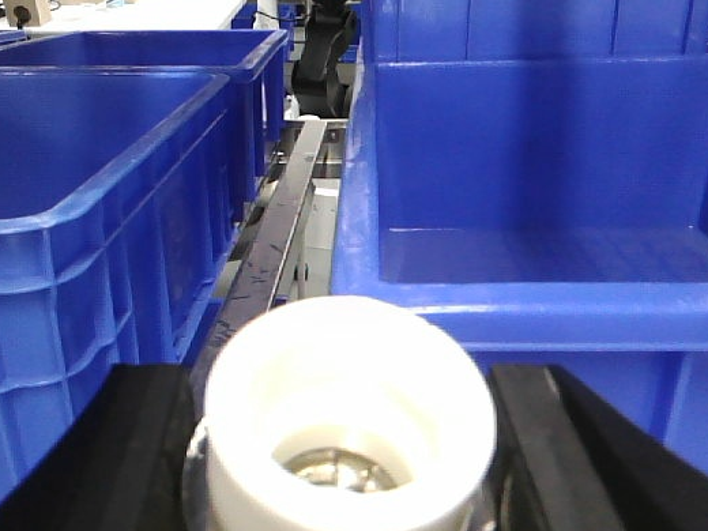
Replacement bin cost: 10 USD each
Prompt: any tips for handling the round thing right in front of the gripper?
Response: Grip gently around the outside

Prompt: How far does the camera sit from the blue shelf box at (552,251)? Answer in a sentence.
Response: In camera coordinates, the blue shelf box at (552,251) has a depth of 61.4 cm.

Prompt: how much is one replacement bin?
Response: One replacement bin costs 10 USD.

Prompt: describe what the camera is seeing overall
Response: Several blue plastic bins stand close together, with a narrow metal rail running between them. A white, ring-shaped object with an opening in its middle is close to the camera, with dark, blurry gripper parts on either side. The bins' visible interiors look empty.

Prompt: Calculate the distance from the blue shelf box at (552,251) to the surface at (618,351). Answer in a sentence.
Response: A straight line from the blue shelf box at (552,251) to the surface at (618,351) would be 38.7 cm long.

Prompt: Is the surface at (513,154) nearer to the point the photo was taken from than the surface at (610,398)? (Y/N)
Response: N

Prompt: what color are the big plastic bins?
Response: Blue

